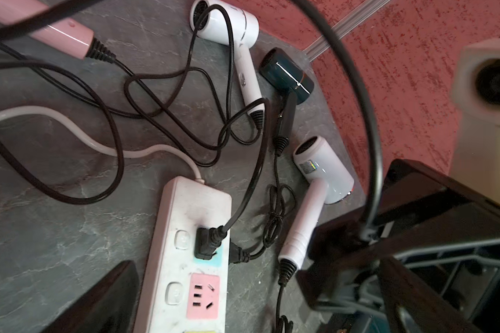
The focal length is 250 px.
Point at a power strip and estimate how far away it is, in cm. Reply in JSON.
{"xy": [180, 319], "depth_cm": 21.1}
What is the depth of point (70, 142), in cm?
23.4
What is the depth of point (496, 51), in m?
0.106
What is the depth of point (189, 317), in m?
0.217
